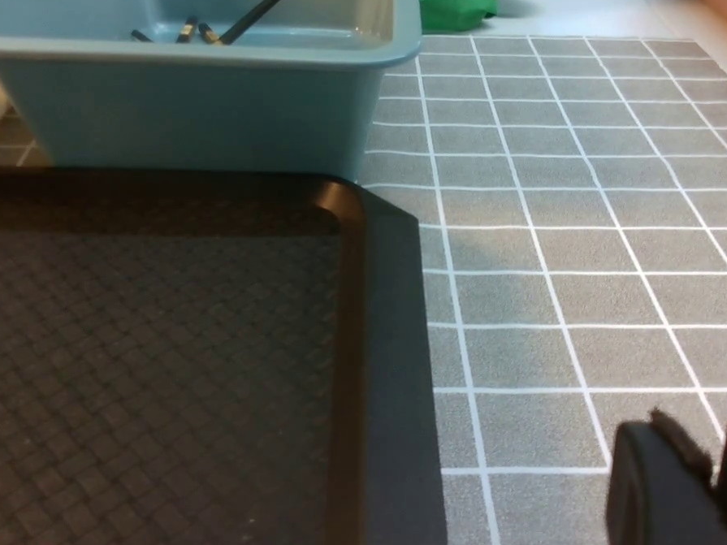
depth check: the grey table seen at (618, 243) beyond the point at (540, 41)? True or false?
false
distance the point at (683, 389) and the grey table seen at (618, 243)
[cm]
about 10.4 cm
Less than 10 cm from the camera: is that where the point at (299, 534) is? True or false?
false
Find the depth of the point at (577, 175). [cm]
about 43.4 cm
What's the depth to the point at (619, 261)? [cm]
about 36.8 cm
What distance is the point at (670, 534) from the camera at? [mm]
about 82 mm
